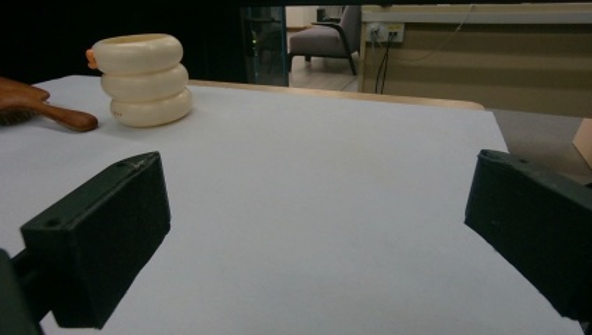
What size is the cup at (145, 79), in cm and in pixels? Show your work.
True span ≈ 10.0 cm
Edge pixels: (102, 87), (187, 73)
Span in the image = √((187 − 102)² + (87 − 73)²) = 86 px
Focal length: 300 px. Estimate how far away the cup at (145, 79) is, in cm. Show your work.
Depth = focal length × true span ÷ span in the image = 300 × 10.0 ÷ 86 = 34.9 cm
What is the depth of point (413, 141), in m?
0.311
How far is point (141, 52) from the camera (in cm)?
33.7
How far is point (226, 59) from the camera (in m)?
1.555
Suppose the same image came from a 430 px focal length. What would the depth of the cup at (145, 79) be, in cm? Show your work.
Depth = focal length × true span ÷ span in the image = 430 × 10.0 ÷ 86 = 50.0 cm
